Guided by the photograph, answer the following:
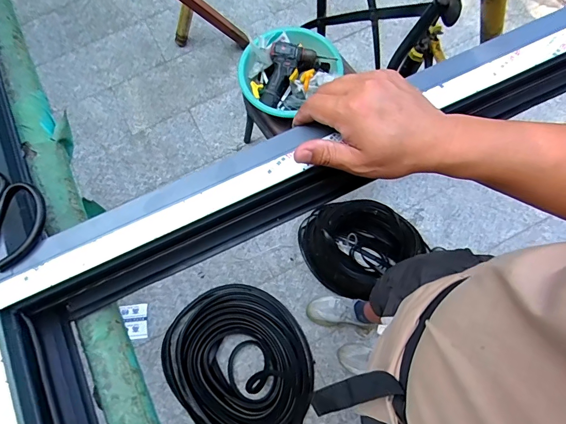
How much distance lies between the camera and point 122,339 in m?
0.446

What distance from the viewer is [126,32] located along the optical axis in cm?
198.1

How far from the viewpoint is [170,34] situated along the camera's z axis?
1.941 m

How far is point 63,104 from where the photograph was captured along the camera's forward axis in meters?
1.843

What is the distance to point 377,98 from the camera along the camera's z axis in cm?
34.3

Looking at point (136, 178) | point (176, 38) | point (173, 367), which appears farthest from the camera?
point (176, 38)

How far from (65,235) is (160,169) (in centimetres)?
136.8

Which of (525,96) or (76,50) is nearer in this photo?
(525,96)

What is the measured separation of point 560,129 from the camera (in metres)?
0.362

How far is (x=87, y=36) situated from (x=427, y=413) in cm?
232.6

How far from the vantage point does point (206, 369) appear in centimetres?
139.1

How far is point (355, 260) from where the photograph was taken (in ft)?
4.938

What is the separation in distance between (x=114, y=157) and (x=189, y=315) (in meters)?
0.827

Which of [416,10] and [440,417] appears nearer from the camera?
[440,417]

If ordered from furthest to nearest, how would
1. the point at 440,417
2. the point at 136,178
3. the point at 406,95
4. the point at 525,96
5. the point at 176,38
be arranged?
the point at 176,38 > the point at 136,178 > the point at 525,96 > the point at 406,95 > the point at 440,417

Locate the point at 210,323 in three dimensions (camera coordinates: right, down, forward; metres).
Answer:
(-0.279, 0.428, 1.433)

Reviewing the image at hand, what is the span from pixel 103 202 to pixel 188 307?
2.014 feet

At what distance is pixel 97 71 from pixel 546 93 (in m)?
2.008

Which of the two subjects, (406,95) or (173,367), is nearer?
(406,95)

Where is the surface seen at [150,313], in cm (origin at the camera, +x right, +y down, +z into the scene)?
(-53.5, 41.0, 149.8)

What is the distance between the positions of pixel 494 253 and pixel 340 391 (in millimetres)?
1339

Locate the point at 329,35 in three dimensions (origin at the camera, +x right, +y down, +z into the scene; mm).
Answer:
(239, -911, 1924)

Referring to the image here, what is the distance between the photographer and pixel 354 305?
4.519 feet
